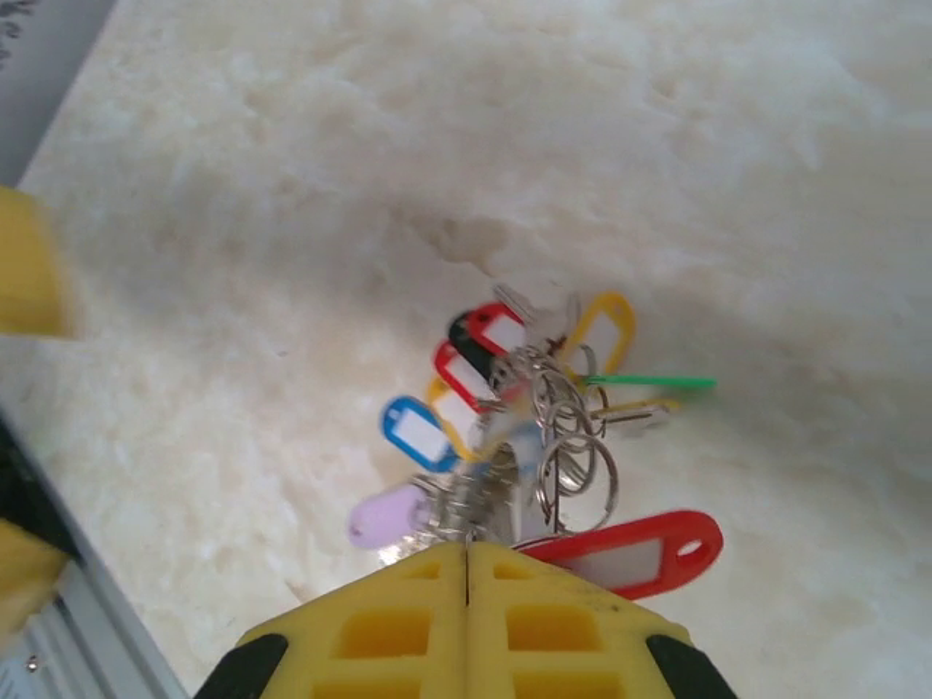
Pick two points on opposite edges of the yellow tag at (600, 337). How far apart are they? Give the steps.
Real size ~ 3.7 cm
Edge pixels: (580, 375), (624, 297)
Size in pixels = sqrt((624 - 580)**2 + (375 - 297)**2) = 90 px
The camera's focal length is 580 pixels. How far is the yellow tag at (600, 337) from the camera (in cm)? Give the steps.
Depth = focal length * real size / size in pixels = 580 * 3.7 / 90 = 23.8 cm
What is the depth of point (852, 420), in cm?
18.9
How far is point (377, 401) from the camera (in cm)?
28.5
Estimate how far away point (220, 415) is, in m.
0.336
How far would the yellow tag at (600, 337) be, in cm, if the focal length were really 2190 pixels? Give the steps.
Depth = focal length * real size / size in pixels = 2190 * 3.7 / 90 = 90.0 cm
